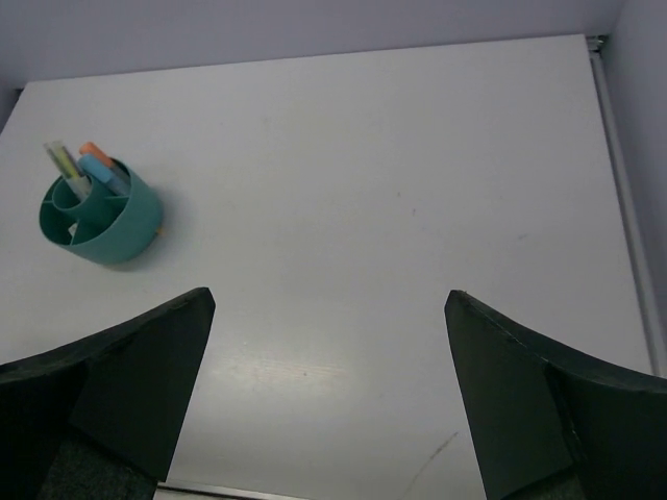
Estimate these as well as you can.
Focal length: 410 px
Input: How far from point column 639, row 241 is point column 404, row 425? Use mm.
Output: 377
Input: I want to know how far point column 441, row 210 is from the camera. Use mm.
Output: 576
Input: What depth would a depth sensor at the camera report for point column 404, row 425? Use mm.
Output: 476
Input: Say which is nearer to the lens: point column 139, row 106 or point column 648, row 269.
Output: point column 648, row 269
Input: What distance separates point column 441, row 210 from point column 226, row 120? Use mm.
Output: 407
Input: For this image, determine the depth of point column 639, row 241. Use mm.
Output: 516
Input: Along the viewing direction, how far away is point column 566, row 184? Use mm.
Output: 558
